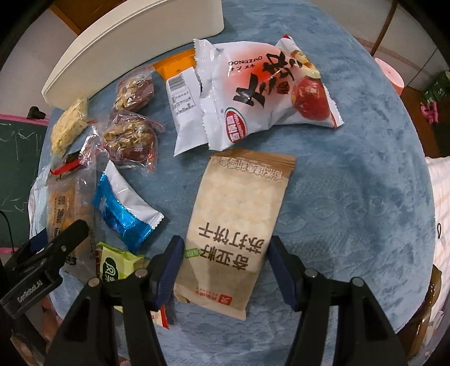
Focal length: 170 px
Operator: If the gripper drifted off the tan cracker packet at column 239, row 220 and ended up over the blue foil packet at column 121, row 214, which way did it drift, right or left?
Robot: Left
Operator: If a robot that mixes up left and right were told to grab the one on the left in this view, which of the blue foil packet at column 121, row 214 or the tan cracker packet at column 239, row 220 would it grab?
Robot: The tan cracker packet
